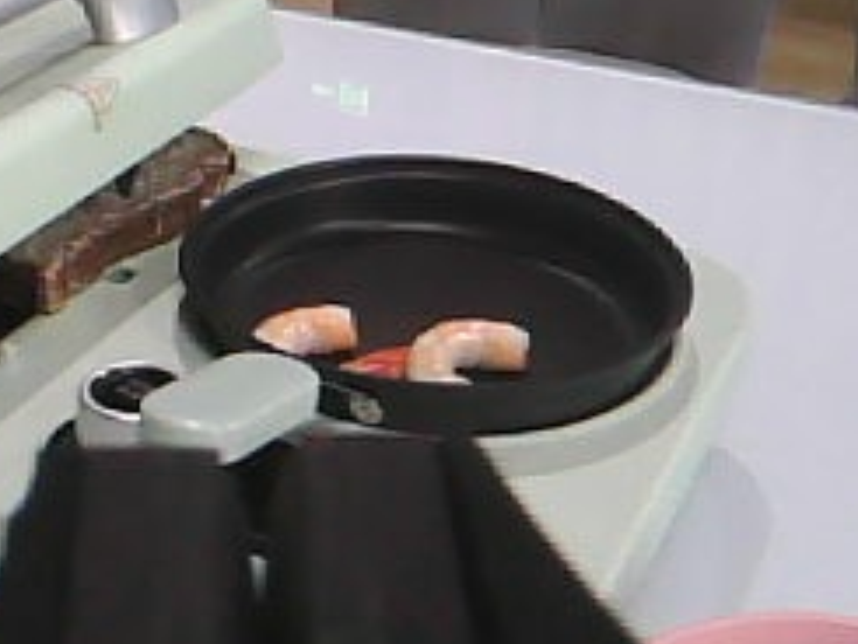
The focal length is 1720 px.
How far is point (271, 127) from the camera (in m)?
0.872
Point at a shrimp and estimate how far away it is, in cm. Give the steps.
Location: (495, 348)
Endpoints: (411, 351), (527, 351)
Apparent span = 527 - 411 = 116 px
True span ~ 3.5 cm
Distance from the camera = focal length * true span / apparent span = 1720 * 3.5 / 116 = 51.9 cm
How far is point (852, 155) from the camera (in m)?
0.852
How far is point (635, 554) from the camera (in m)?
0.451
